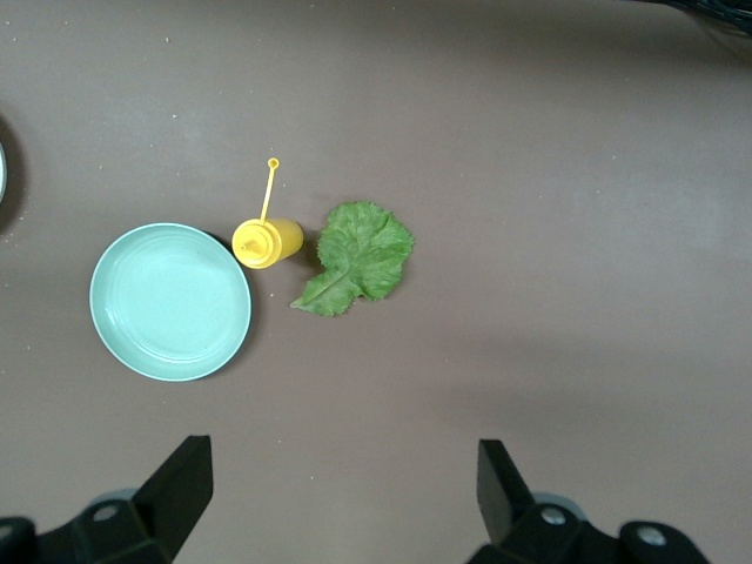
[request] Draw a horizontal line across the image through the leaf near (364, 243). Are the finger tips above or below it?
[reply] The finger tips appear below the leaf near (364, 243) in the image.
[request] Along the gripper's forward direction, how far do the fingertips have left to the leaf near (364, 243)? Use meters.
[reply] About 0.406 m, forward only.
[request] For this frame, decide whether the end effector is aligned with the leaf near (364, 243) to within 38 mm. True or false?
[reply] False
